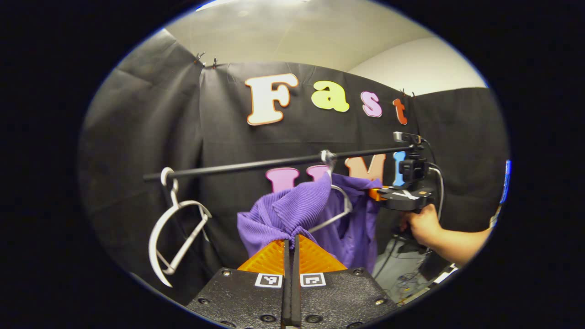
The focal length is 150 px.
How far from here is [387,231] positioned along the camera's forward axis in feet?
2.74

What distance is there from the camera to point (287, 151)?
2.168ft

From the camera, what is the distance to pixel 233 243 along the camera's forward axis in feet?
1.82

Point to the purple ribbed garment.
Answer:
(296,212)

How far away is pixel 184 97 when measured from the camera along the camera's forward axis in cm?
41.3

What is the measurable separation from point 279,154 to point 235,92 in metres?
0.42

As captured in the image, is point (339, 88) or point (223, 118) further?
point (339, 88)

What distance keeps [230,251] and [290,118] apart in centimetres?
78.0

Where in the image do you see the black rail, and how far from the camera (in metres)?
(255, 165), 0.268 metres

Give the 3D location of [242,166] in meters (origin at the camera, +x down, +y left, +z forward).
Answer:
(-0.001, 0.092, 0.260)

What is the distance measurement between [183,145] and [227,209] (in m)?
0.34

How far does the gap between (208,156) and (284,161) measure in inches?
16.44

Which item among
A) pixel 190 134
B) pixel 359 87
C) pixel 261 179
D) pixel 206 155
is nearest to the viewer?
pixel 190 134

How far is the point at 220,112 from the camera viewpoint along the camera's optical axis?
0.57 m

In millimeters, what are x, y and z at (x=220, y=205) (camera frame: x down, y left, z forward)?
(186, 300, 546)

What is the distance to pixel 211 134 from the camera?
1.814 feet

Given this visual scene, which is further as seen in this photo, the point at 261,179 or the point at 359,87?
the point at 359,87

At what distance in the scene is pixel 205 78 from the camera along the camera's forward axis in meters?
0.55

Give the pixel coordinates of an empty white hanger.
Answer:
(171,238)

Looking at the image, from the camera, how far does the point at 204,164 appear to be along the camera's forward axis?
52.3cm
